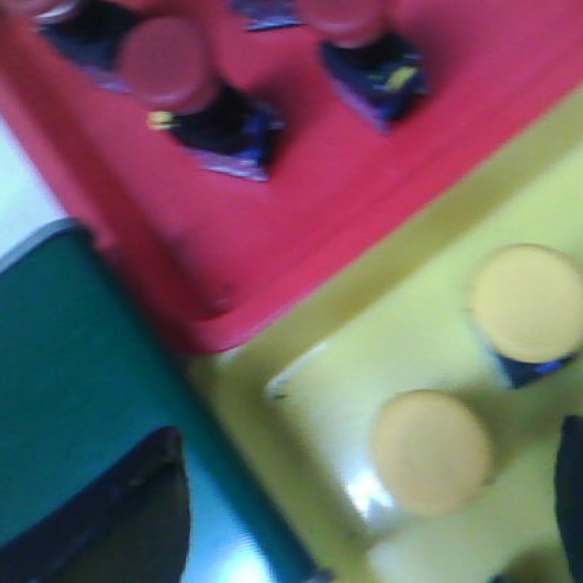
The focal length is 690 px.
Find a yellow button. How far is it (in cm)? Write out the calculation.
Pixel: (432, 450)
Edge pixels: (394, 397), (466, 504)
Apparent span = √((466 - 394)² + (504 - 397)²) = 129 px
Physical span ≈ 3.8 cm
Distance = focal length × physical span / apparent span = 690 × 3.8 / 129 = 20.3 cm
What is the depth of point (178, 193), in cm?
32.3
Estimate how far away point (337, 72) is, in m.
0.286
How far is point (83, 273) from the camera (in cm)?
24.8
